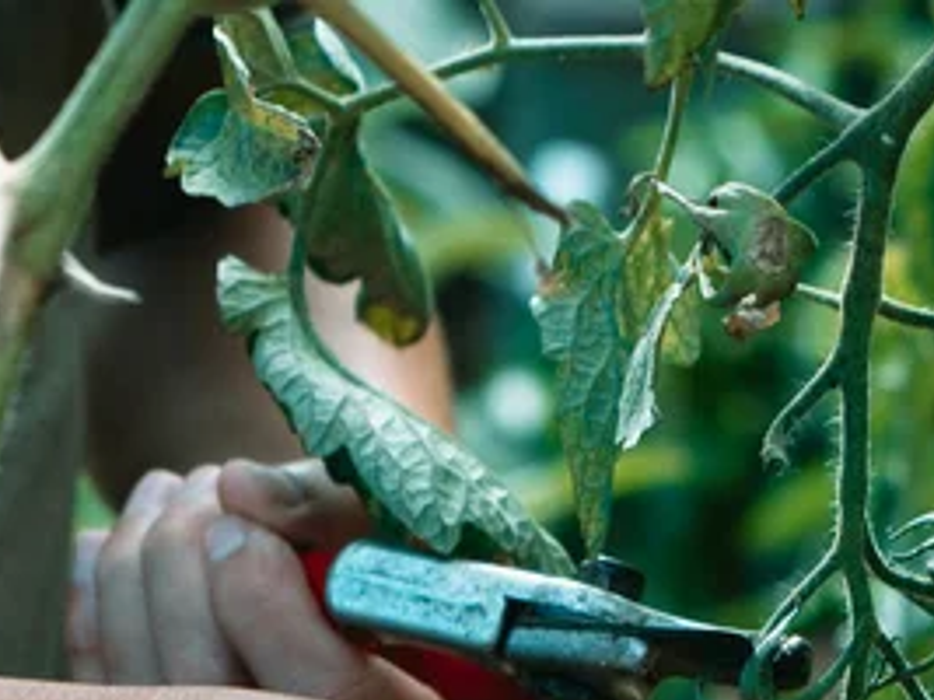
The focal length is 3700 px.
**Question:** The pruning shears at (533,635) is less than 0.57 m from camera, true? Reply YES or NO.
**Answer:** NO

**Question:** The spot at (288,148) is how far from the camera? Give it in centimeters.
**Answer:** about 75.6 cm

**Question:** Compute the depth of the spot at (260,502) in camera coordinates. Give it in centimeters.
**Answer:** about 83.3 cm

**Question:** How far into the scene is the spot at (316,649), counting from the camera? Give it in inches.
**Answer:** about 31.8 in

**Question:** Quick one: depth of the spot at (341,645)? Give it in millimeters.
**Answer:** about 809 mm

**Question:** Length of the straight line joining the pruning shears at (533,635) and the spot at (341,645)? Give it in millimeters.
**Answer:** about 84 mm

